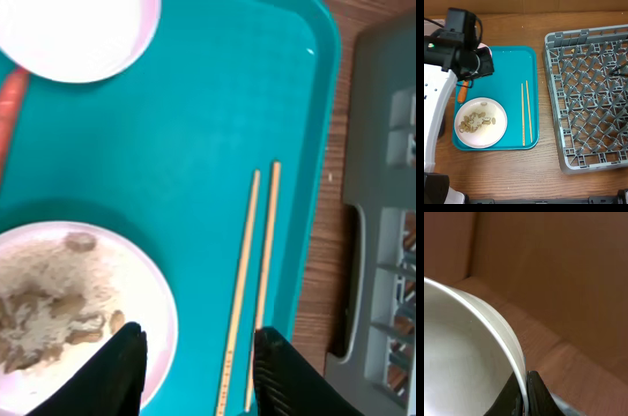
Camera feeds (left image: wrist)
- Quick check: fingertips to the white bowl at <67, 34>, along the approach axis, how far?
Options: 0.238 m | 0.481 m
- 0.238 m
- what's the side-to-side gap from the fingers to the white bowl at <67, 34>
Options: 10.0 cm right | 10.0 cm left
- 10.0 cm left
